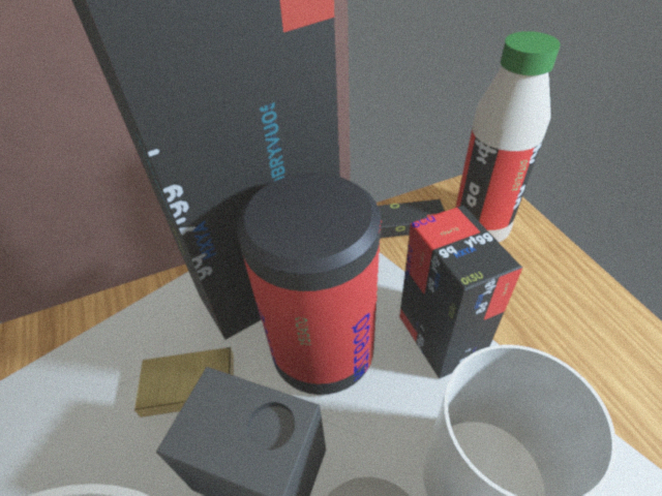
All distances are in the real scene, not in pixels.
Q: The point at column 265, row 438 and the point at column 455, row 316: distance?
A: ~108 mm
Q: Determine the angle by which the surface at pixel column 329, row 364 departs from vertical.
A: ~0 deg
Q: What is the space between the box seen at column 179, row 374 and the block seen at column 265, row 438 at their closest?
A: ~7 mm
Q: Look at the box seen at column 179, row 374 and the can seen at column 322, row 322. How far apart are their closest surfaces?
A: ~25 mm
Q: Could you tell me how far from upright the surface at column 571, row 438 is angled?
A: ~0 deg
